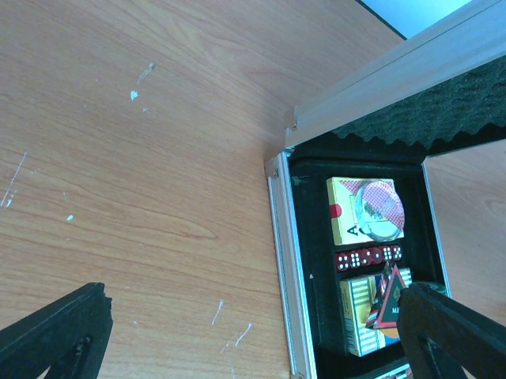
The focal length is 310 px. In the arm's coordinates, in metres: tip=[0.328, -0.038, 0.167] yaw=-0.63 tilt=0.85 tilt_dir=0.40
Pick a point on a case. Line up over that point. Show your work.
Case: pixel (429, 99)
Where the gripper would land: (149, 287)
Error right in the picture ~ 0.159 m
Error up in the picture ~ 0.130 m
Picture right, in the arm's axes = (cos(yaw), sin(yaw)) = (cos(-0.63), sin(-0.63)) = (0.808, -0.589)
Picture up, in the arm's axes = (-sin(yaw), cos(yaw)) = (0.589, 0.808)
Move = error right * picture right + error up * picture up = 0.159 * (0.808, -0.589) + 0.130 * (0.589, 0.808) = (0.205, 0.011) m
Target = tip + move = (0.328, -0.038) + (0.205, 0.011) = (0.533, -0.027) m
Distance to move = sqrt(0.205**2 + 0.011**2) = 0.205 m
Lined up before moving (within 0.02 m)? 0.205 >= 0.02, so no
